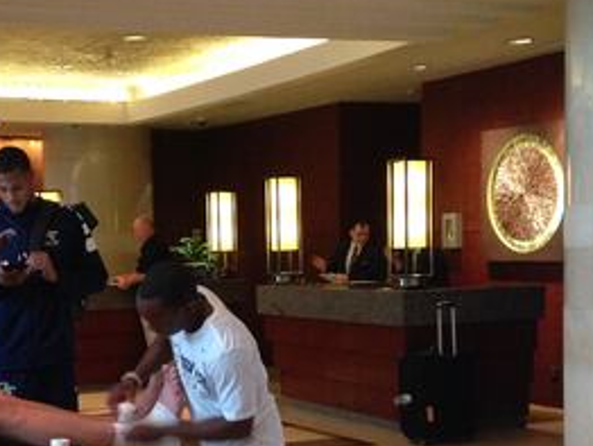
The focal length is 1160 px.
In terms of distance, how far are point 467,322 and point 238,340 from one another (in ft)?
18.7

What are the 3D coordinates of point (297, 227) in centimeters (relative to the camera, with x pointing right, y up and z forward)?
(0, -5, 1254)

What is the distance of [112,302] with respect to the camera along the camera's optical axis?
11.5 m

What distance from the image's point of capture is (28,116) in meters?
13.1

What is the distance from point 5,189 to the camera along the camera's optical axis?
14.4 feet

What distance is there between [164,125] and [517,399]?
22.7 ft

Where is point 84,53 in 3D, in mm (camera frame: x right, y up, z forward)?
(-2061, 1655, 11372)

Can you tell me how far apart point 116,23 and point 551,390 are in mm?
4975

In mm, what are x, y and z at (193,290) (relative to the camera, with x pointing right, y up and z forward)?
(-270, -177, 3052)

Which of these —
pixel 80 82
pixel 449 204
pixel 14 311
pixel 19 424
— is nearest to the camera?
pixel 19 424

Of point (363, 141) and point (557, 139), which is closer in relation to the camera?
point (557, 139)

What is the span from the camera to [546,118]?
10.0m

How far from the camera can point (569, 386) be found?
6.56 meters

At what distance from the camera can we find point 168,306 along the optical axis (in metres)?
2.99

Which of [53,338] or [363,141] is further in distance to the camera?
[363,141]

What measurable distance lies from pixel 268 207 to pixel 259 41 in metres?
2.37

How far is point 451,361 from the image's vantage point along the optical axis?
26.3ft

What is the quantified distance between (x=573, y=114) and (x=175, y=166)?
8.87 metres

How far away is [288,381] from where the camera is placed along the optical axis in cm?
1009

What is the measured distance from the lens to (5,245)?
438 centimetres

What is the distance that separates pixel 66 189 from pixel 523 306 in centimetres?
703

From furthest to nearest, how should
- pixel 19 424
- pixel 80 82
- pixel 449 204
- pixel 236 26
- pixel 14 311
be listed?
pixel 80 82 > pixel 449 204 > pixel 236 26 > pixel 14 311 > pixel 19 424

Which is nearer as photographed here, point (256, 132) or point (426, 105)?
point (426, 105)
